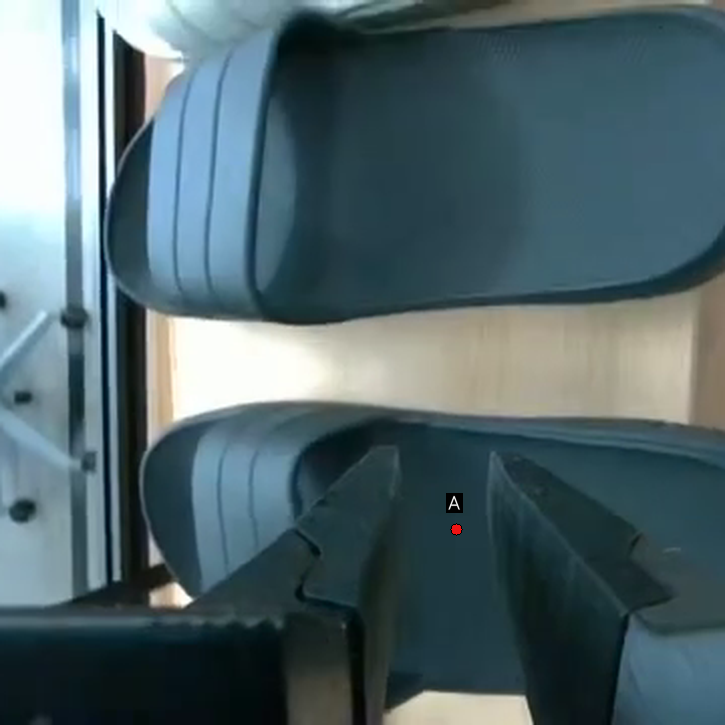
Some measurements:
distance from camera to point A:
19.5 centimetres
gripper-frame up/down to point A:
down: 5.6 centimetres
